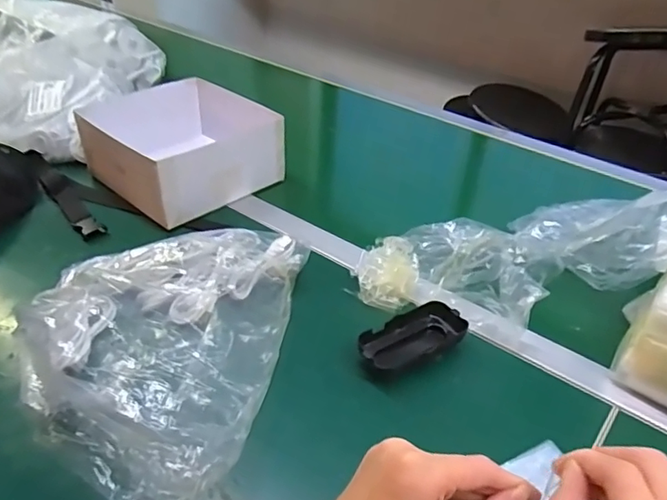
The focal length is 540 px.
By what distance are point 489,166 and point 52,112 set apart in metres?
1.608

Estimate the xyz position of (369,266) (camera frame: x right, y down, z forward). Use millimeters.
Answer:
(40, 21, 596)

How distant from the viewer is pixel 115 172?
2.313 feet

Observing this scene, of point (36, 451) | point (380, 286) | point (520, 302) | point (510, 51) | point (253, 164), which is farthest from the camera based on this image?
point (510, 51)

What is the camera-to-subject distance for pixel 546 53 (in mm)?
2104

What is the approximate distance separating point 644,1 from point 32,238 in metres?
1.995

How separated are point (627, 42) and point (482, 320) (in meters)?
1.106

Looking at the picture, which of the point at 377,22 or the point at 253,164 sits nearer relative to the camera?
the point at 253,164

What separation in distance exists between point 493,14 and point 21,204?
199.2cm

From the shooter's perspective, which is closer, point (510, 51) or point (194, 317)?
point (194, 317)

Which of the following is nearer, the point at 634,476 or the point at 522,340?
the point at 634,476

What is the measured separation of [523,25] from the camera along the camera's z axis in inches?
83.52

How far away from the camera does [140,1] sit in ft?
5.594

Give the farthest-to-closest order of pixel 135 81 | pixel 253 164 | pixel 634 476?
pixel 135 81, pixel 253 164, pixel 634 476

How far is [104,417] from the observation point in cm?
44.2

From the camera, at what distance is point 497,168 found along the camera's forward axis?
6.695 ft

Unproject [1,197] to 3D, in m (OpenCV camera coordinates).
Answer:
(-0.421, -0.063, 0.688)

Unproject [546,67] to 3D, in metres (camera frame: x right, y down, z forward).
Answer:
(0.808, -0.681, 2.125)

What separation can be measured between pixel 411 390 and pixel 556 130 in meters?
1.202

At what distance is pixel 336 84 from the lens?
249.6cm

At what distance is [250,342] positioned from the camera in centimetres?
52.1

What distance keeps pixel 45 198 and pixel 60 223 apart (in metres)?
0.061

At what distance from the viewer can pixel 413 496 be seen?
245mm
